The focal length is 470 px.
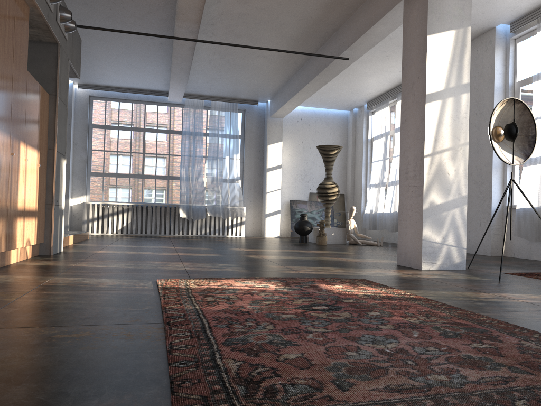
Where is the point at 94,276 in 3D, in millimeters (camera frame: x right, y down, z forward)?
(-1685, 542, 4031)

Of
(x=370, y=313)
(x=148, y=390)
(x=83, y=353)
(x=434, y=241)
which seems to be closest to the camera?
(x=148, y=390)

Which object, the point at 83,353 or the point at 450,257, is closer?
the point at 83,353

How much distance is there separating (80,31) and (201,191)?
206 inches

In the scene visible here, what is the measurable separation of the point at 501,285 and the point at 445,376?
285 cm

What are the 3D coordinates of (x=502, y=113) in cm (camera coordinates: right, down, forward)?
(234, -110, 516)

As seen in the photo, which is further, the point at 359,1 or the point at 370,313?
the point at 359,1

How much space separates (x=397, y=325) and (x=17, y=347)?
170 cm

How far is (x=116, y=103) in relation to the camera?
12.8 meters

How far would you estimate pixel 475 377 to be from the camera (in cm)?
160

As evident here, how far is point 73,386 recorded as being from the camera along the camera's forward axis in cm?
144

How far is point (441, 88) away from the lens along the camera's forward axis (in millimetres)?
5430

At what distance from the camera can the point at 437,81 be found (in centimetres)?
541

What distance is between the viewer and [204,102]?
44.3 ft

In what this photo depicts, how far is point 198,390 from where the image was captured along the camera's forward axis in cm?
142

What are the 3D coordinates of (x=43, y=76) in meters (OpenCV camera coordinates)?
(-3.15, -1.74, 5.96)

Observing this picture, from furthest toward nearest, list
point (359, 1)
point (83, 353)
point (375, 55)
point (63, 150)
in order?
point (375, 55), point (359, 1), point (63, 150), point (83, 353)

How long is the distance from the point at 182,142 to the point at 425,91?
29.8 feet

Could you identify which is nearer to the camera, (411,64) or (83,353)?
(83,353)

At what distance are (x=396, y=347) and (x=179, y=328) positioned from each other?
989 mm

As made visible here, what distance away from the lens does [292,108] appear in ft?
40.4

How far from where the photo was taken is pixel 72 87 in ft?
40.1

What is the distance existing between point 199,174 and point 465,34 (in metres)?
8.99
